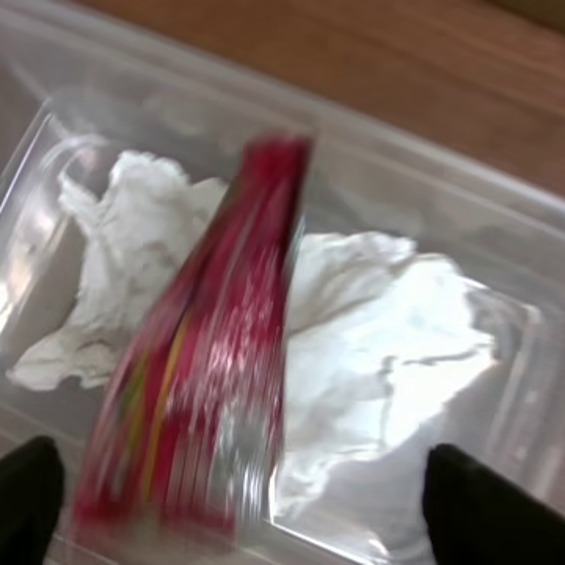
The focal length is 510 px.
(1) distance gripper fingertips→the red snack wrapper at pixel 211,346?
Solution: approx. 72 millimeters
